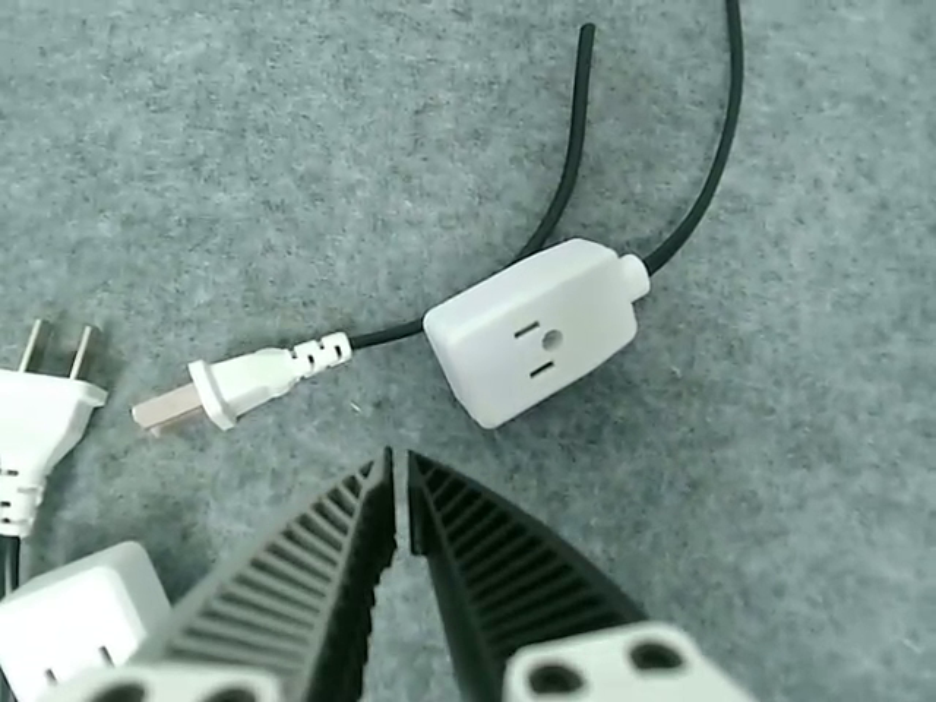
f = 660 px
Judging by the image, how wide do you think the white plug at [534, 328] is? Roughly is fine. Around 3cm across.
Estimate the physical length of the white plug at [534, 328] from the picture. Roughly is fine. Approximately 6cm.
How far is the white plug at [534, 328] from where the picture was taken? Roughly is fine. 16cm from the camera.
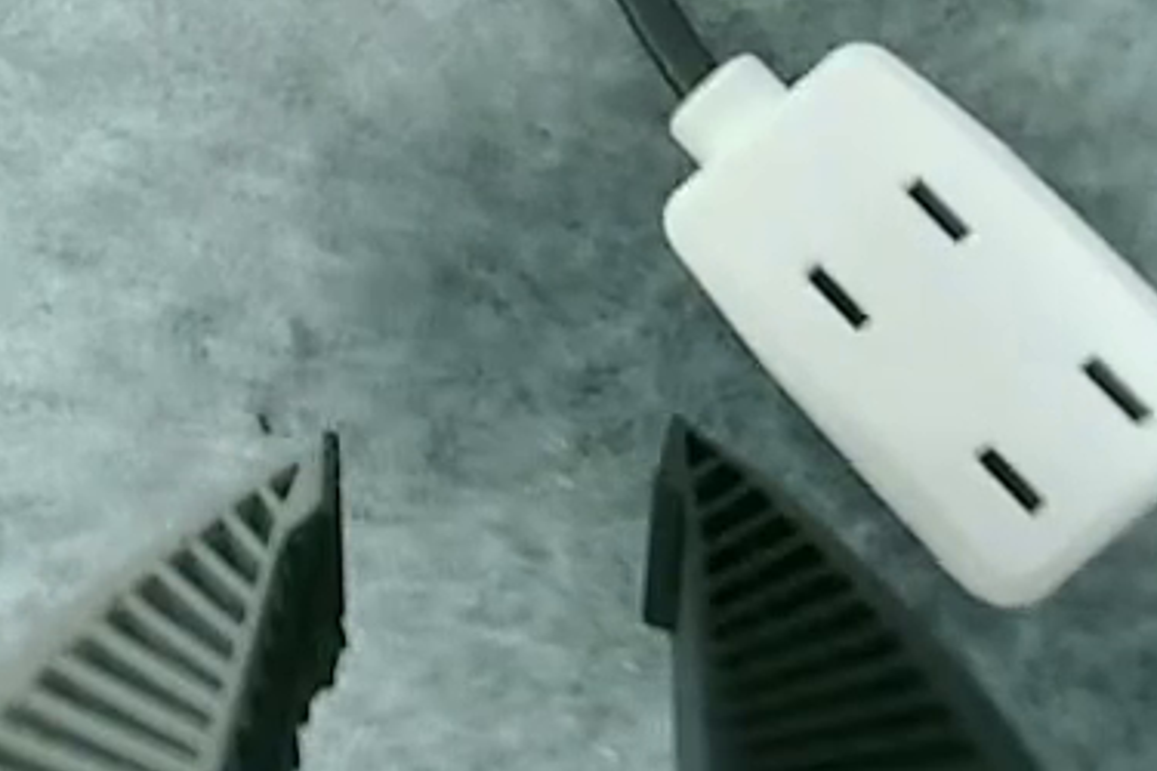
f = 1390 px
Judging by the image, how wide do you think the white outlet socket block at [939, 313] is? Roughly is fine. Around 3cm across.
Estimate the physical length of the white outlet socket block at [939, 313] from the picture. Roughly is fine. Approximately 5cm.
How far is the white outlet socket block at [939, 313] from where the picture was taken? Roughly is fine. 12cm from the camera.
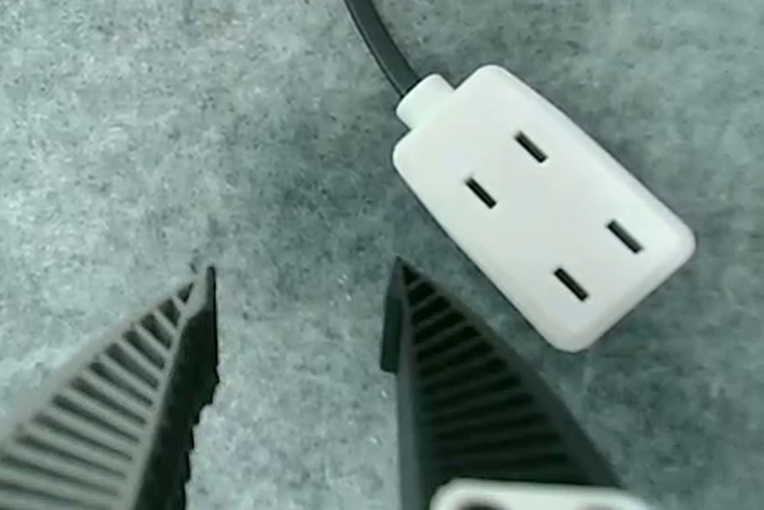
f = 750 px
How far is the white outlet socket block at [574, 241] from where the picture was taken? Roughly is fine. 13cm from the camera.
